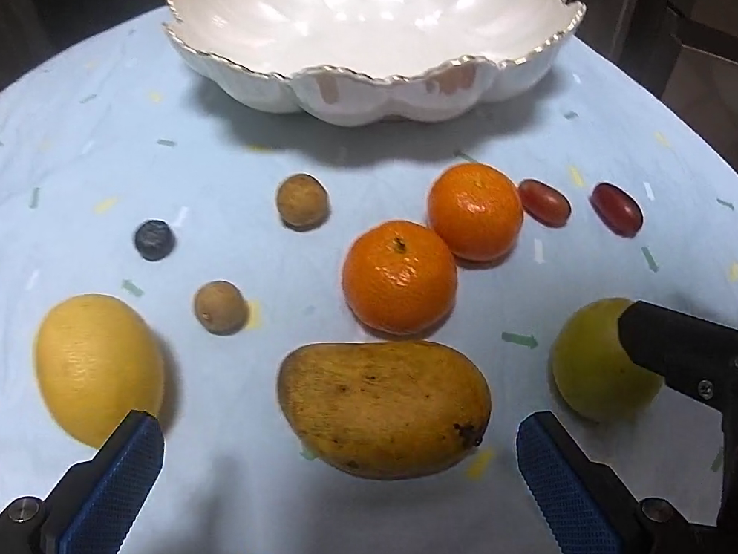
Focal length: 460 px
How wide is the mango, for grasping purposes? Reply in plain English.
roughly 4.8 cm

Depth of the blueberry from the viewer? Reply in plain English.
Somewhere near 21.6 cm.

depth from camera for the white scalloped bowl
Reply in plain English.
The depth is 20.9 cm.

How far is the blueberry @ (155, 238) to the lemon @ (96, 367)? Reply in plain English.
roughly 9.2 cm

